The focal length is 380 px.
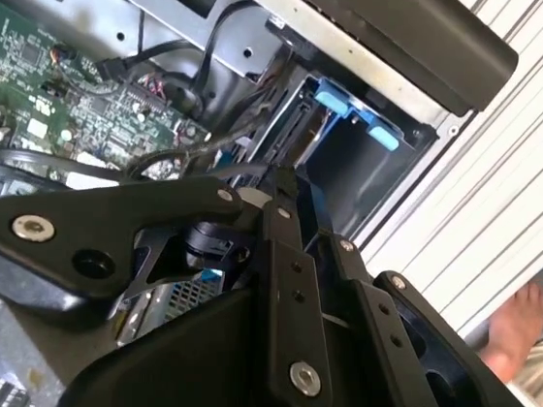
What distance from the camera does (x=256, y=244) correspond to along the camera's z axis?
11.0 centimetres

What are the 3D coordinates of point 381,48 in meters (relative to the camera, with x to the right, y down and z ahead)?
(0.046, -0.065, 0.161)

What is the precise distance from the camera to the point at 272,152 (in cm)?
19.8

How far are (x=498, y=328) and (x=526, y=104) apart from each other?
1.332ft

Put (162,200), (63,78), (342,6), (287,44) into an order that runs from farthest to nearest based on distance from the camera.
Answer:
1. (63,78)
2. (287,44)
3. (342,6)
4. (162,200)

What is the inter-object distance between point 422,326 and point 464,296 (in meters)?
0.382

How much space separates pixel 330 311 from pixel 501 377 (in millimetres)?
631

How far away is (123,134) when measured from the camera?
1.056ft

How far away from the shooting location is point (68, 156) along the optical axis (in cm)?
32.5

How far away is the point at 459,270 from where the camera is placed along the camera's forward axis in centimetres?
41.4

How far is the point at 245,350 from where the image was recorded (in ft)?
0.238

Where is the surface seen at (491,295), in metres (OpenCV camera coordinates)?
(0.253, 0.105, 0.432)

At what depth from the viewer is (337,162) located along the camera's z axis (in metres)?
0.281

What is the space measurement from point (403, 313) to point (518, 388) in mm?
651

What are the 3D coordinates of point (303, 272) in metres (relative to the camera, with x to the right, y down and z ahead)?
(0.007, 0.016, 0.090)

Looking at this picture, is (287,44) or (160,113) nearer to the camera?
(287,44)

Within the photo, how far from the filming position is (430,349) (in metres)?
0.099

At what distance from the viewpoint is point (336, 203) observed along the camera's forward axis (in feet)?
0.819

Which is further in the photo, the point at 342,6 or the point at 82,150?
the point at 82,150

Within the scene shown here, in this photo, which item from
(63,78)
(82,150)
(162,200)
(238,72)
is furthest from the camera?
(82,150)

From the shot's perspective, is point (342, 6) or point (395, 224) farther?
point (395, 224)

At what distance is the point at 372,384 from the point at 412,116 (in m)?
0.133

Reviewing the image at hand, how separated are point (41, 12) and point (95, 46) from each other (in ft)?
0.141
